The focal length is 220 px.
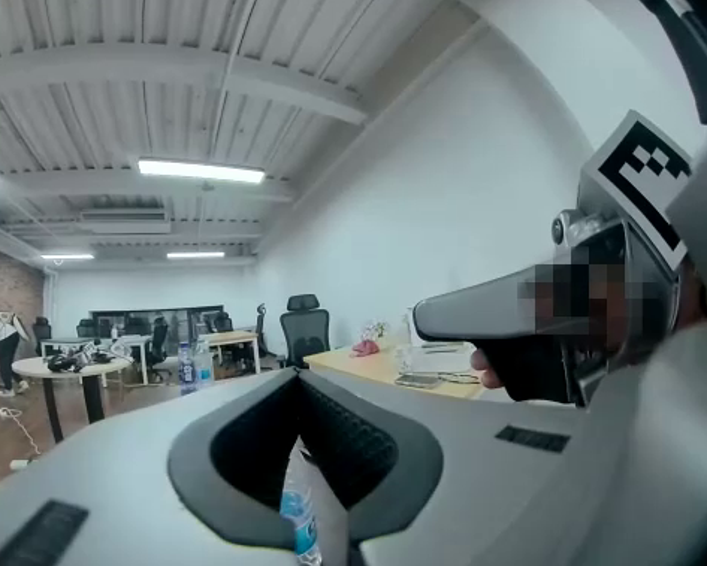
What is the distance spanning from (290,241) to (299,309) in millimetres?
1695

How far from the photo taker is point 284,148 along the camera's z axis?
250.8cm

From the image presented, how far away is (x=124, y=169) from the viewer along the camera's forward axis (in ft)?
5.563

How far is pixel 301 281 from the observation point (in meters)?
3.551

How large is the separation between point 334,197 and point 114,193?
289.9cm

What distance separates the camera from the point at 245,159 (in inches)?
96.76

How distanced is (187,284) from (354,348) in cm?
427.6

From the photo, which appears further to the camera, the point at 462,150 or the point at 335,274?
the point at 335,274

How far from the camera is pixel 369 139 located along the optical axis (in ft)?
7.016

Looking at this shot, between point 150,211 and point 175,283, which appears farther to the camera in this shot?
point 175,283

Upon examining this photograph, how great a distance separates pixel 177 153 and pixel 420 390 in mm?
3168

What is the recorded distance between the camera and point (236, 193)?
274.0 cm

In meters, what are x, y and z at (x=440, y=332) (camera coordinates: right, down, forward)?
(0.059, 0.034, 0.154)

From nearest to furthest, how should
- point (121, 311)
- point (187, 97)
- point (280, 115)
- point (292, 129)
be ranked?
point (187, 97) < point (280, 115) < point (292, 129) < point (121, 311)

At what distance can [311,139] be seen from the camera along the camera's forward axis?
248.6 centimetres

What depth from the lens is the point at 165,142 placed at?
164.3cm

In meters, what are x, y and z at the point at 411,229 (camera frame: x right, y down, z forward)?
(0.516, -0.458, 1.952)

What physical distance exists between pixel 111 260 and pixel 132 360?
11.517ft

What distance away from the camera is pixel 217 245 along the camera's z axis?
4262 mm

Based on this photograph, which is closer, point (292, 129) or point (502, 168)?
point (502, 168)

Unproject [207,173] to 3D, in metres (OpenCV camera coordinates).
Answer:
(-1.353, -1.027, 1.670)

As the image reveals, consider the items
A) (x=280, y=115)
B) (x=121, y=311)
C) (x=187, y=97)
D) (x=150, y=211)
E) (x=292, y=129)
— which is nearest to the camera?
(x=187, y=97)

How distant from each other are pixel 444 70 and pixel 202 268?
5.108m
